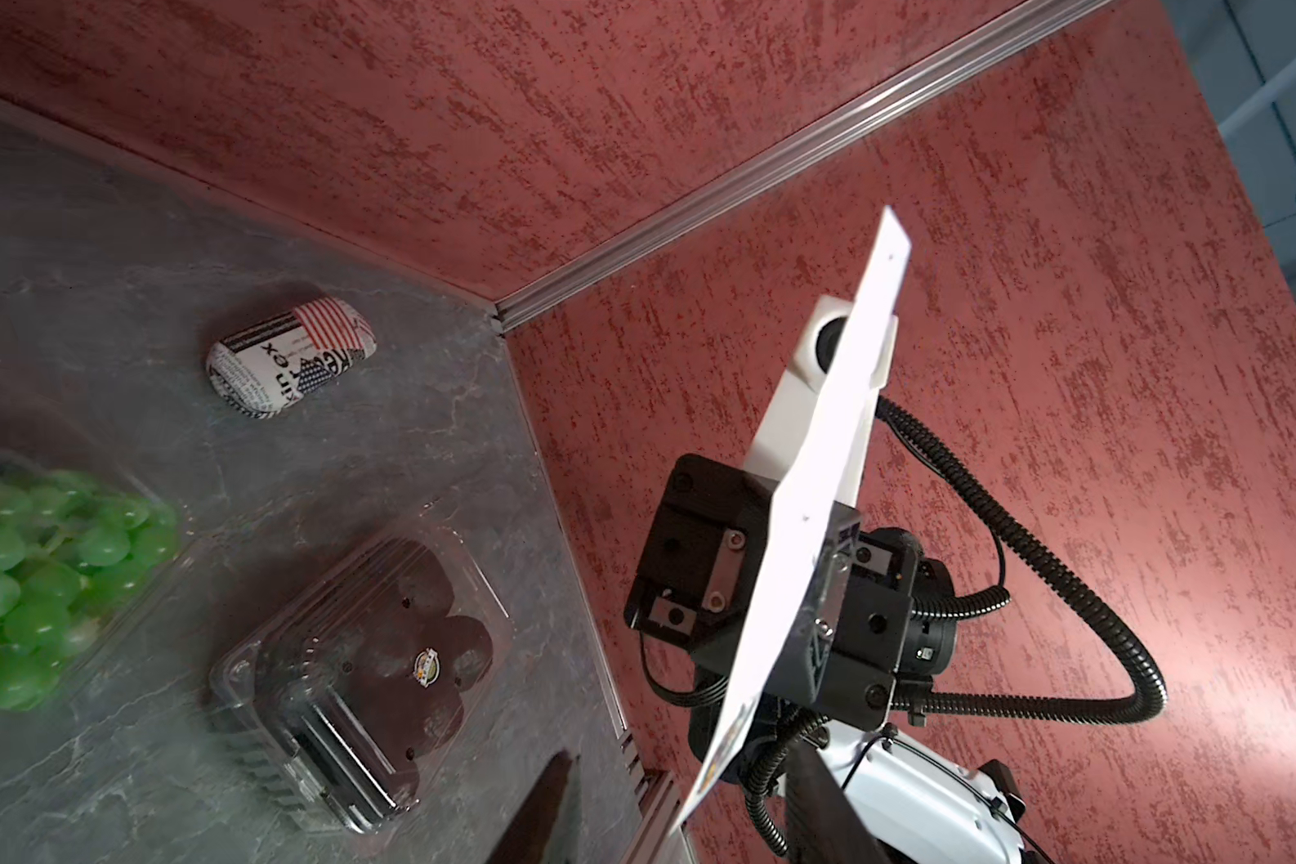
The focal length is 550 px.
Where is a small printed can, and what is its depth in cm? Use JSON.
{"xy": [289, 354], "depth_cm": 43.8}
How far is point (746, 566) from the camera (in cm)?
18.9
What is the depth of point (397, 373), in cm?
59.8
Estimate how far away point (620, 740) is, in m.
0.769
